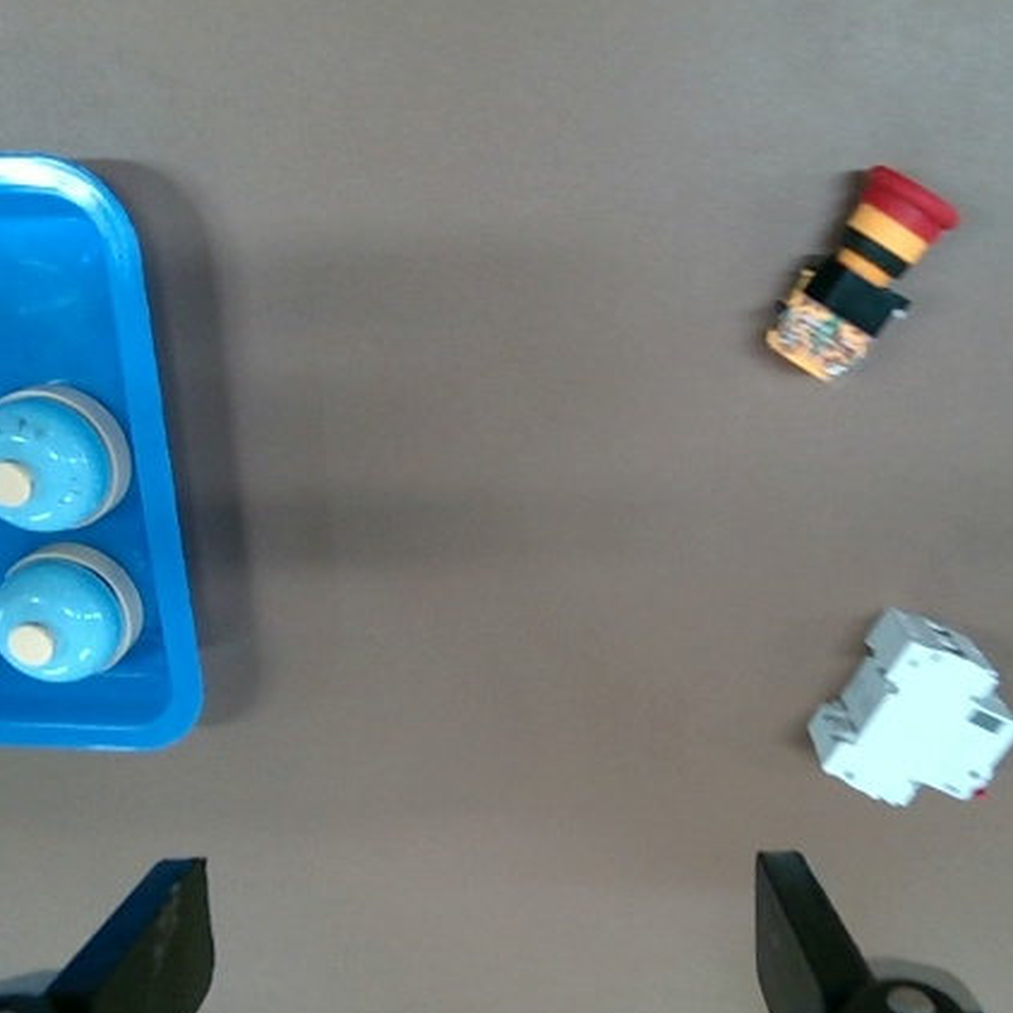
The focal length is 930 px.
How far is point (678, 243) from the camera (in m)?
0.372
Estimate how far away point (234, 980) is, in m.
0.534
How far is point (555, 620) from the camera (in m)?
0.436
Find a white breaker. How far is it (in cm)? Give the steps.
Position in the image: (918, 721)
Edge pixels: (871, 795), (971, 642)
Size in pixels = √((971 - 871)² + (795 - 642)²) = 183 px
True size ≈ 8.1 cm
Distance from the camera = focal length · true size / size in pixels = 930 · 8.1 / 183 = 41.2 cm
